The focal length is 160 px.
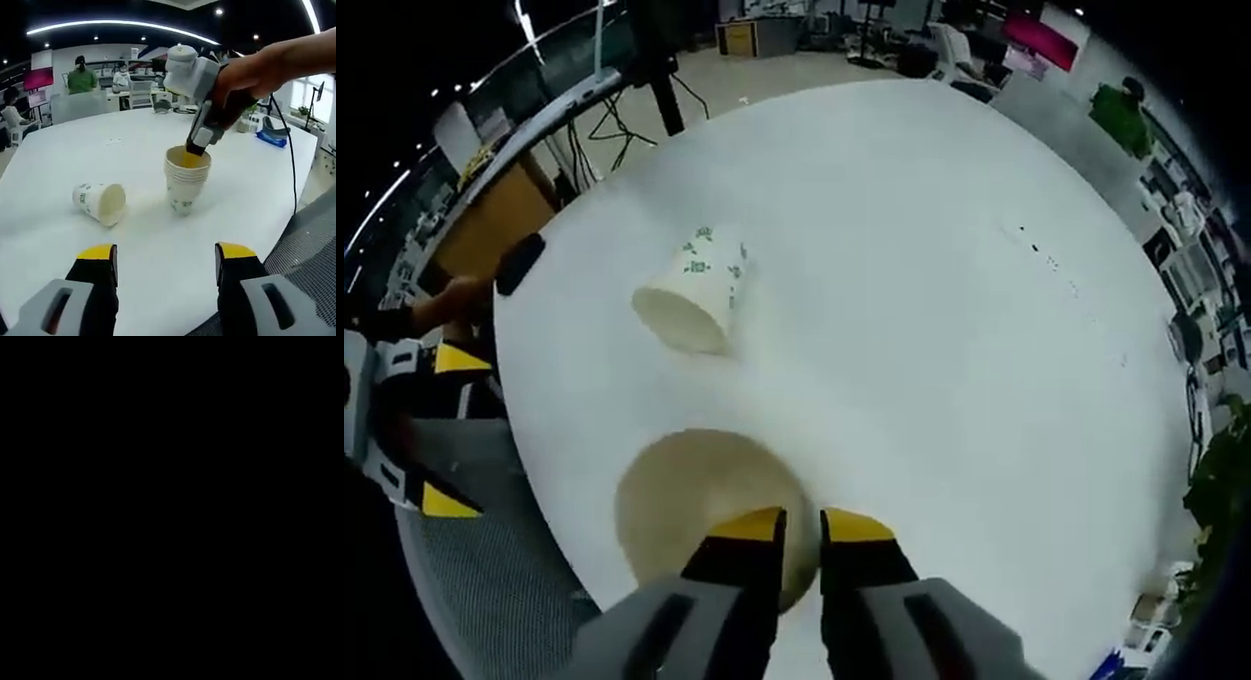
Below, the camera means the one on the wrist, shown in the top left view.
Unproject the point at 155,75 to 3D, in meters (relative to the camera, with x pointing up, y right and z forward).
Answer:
(2.984, -0.389, 4.485)

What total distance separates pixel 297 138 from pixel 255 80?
116.6 cm

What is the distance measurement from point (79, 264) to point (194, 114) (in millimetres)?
1154

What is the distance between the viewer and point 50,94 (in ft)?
10.518

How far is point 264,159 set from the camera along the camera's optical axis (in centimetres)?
52.3

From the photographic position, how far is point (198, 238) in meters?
0.246

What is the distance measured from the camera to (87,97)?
96.9cm

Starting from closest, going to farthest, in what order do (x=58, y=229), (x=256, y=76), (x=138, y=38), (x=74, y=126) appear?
(x=256, y=76) < (x=58, y=229) < (x=74, y=126) < (x=138, y=38)

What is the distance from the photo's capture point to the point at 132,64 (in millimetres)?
4295

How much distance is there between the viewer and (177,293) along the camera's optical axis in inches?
6.38

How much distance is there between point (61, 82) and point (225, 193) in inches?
194.74

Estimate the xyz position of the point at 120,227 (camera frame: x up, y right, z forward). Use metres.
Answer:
(-0.104, -0.082, 0.256)

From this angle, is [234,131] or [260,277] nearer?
[260,277]

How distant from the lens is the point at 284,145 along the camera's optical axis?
2.156 feet

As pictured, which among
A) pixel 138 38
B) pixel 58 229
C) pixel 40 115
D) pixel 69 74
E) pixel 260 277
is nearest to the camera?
pixel 260 277

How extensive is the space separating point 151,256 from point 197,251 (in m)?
0.071

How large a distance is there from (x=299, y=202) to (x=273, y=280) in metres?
0.413

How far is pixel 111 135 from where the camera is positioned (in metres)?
0.652

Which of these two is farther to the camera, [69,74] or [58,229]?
[69,74]

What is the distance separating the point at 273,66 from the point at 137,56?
5.665 metres

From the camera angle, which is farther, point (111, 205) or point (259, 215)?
point (259, 215)

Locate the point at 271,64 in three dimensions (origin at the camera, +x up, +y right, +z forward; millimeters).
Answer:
(134, 132, 139)

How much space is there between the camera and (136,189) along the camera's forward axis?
1.146ft
